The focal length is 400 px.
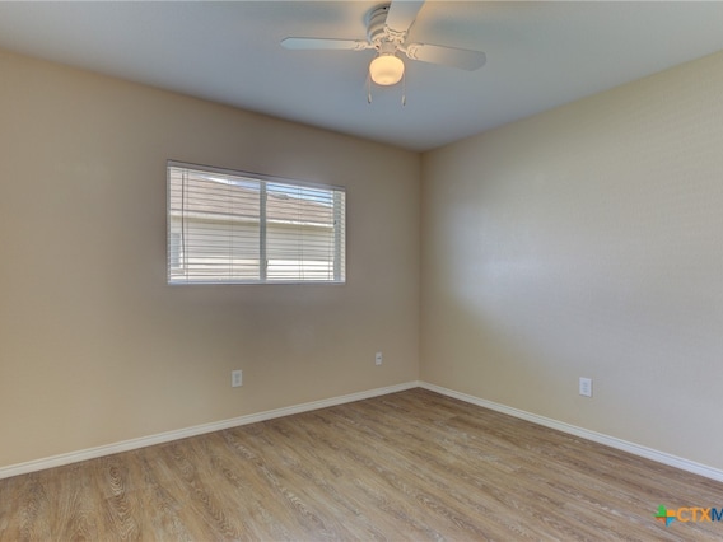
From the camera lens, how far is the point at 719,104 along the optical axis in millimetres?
2296

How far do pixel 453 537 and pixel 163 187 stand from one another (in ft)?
8.62

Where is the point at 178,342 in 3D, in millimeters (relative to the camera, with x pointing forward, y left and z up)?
(2783, 1266, -499)

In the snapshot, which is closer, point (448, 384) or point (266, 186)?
point (266, 186)

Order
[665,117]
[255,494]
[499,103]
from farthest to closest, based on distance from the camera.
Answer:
[499,103] → [665,117] → [255,494]

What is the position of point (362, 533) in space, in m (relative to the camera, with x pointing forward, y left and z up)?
(1.79, 0.00, -1.16)

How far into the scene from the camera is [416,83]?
8.66 ft

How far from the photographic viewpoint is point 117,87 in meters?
2.56

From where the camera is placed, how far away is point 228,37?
6.97 feet

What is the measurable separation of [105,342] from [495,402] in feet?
9.77

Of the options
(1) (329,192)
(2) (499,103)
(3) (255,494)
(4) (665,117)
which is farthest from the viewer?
(1) (329,192)

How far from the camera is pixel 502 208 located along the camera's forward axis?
11.2 feet

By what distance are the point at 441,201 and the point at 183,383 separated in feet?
9.00

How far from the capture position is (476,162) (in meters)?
3.62

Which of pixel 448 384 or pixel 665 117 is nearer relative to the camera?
pixel 665 117

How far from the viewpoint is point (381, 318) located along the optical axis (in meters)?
3.90

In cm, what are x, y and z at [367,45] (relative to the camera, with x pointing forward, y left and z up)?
(183, -3, 102)

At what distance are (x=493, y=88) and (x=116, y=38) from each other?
2253mm

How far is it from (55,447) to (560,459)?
3.05 meters

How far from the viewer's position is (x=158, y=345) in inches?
106

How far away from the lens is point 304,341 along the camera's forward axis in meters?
3.38

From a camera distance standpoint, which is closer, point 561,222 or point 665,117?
point 665,117

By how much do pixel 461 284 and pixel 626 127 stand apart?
172 centimetres
